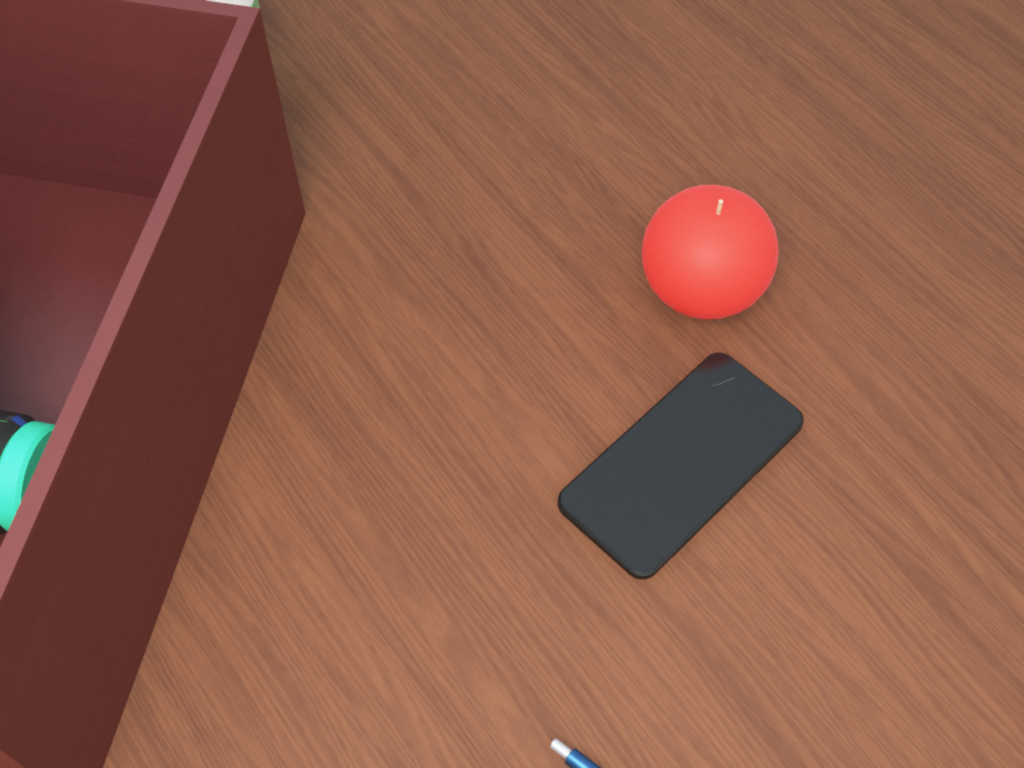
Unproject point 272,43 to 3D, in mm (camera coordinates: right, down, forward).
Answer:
(-169, -240, 879)

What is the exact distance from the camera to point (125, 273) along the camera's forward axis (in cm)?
56.4

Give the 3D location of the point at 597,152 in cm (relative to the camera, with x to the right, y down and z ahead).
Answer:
(5.7, -15.3, 82.6)

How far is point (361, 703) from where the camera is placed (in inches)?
24.96

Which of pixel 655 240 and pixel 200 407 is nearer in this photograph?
pixel 200 407

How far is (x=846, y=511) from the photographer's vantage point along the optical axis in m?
0.690

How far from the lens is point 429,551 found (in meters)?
0.678

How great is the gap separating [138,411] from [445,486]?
0.184m

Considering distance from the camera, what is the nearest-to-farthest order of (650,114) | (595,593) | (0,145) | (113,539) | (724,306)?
(113,539)
(595,593)
(724,306)
(0,145)
(650,114)

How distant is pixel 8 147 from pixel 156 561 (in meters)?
0.312

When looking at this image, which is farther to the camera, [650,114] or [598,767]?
[650,114]

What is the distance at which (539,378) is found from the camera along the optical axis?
2.411ft

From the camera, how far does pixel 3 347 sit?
743 mm

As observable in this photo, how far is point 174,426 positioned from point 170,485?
32 millimetres

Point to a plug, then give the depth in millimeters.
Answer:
(572, 756), 611 millimeters

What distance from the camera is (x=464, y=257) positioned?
0.781 meters

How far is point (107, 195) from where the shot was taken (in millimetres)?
803

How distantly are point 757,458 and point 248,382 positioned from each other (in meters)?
0.298
